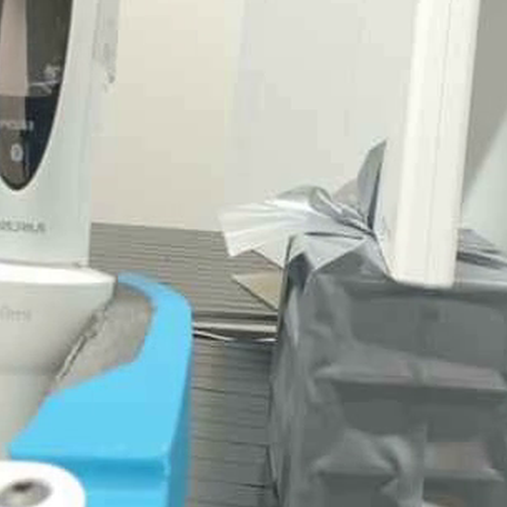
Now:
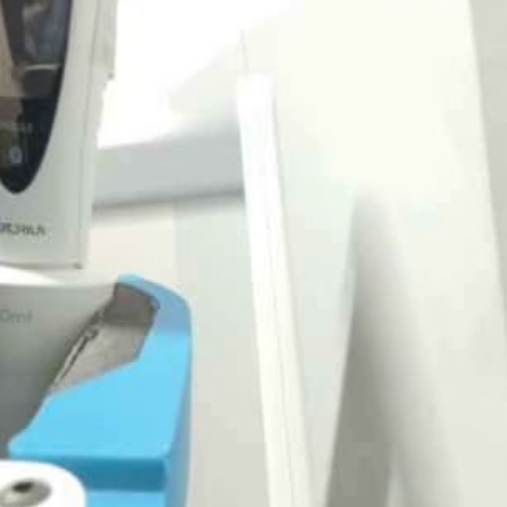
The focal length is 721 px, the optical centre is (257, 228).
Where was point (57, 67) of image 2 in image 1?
moved
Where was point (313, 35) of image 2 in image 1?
out of view
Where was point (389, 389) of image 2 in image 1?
out of view
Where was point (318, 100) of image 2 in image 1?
out of view
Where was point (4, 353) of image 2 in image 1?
moved
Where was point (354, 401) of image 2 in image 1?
[492, 0]
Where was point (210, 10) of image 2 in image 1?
out of view
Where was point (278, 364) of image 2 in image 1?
out of view
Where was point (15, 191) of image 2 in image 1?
moved
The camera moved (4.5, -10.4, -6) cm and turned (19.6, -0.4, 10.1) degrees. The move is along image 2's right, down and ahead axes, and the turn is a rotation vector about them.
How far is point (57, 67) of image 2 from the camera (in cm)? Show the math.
Same point in image 1: it moved, so can't triangulate
Estimated depth ≈ 11.4 cm
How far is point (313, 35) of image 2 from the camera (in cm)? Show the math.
Same point in image 1: out of view, so can't triangulate
Estimated depth ≈ 44.8 cm
